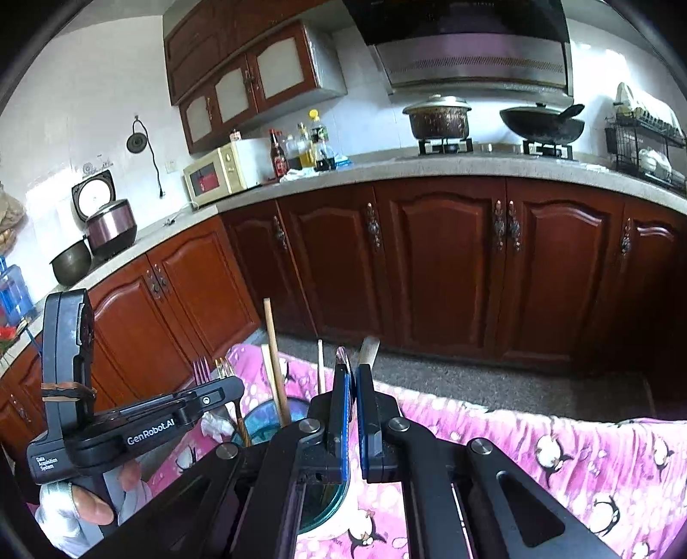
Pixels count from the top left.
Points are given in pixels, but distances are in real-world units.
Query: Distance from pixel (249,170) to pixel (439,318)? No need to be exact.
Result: Around 120 cm
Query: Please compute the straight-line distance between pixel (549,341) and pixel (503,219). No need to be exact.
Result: Around 48 cm
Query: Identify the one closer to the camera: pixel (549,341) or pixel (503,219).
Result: Pixel (503,219)
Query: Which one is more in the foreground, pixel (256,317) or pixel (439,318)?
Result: Pixel (439,318)
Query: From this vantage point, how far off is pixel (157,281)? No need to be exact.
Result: Around 91 cm
